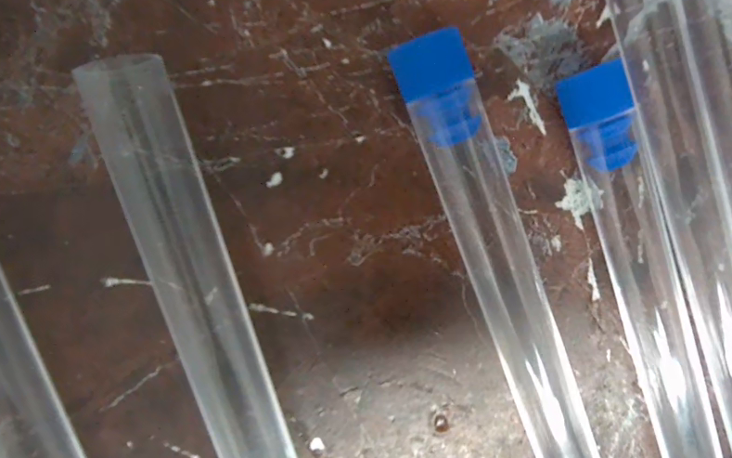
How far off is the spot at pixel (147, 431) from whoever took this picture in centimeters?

The range from the camera to the spot at pixel (147, 431) is 15.7 centimeters.

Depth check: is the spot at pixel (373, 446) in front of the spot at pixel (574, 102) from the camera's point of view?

no

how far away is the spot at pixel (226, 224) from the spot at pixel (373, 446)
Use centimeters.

The distance separating the spot at pixel (373, 446) and the spot at pixel (226, 224) is roughly 5.8 centimeters.

